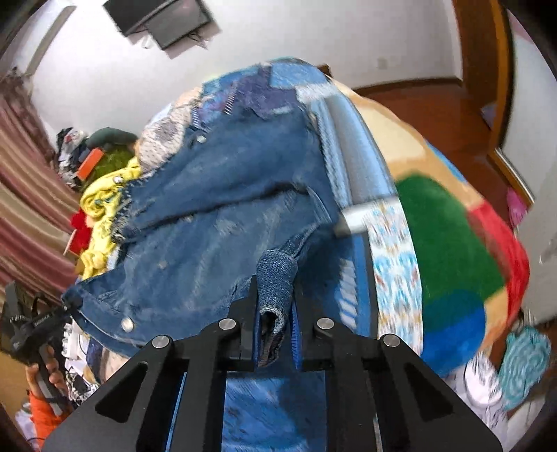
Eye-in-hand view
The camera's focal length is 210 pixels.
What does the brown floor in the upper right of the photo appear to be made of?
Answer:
It appears to be wood.
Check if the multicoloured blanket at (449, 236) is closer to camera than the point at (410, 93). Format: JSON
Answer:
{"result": true}
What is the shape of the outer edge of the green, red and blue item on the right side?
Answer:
Its outer edge is curved and rounded.
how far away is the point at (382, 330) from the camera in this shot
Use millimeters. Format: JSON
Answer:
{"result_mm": 143}
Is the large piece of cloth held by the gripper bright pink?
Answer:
No, it is dark blue.
